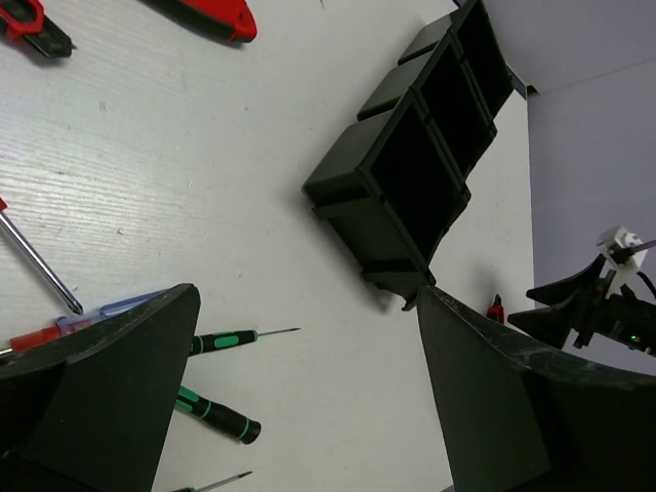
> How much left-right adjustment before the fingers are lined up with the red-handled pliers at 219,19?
left by 0.072 meters
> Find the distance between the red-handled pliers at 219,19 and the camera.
0.299 meters
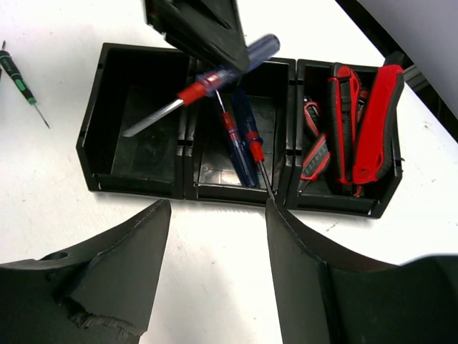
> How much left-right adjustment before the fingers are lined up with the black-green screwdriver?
left by 0.310 meters
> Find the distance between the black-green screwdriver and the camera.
0.410 meters
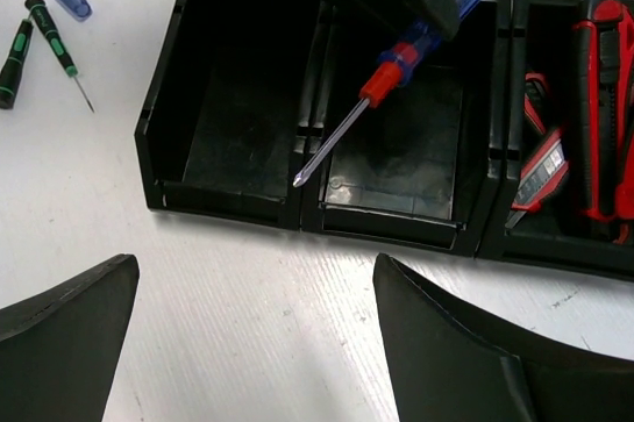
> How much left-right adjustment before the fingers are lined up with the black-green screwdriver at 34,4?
left by 0.235 meters
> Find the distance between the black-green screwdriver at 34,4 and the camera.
0.449 meters
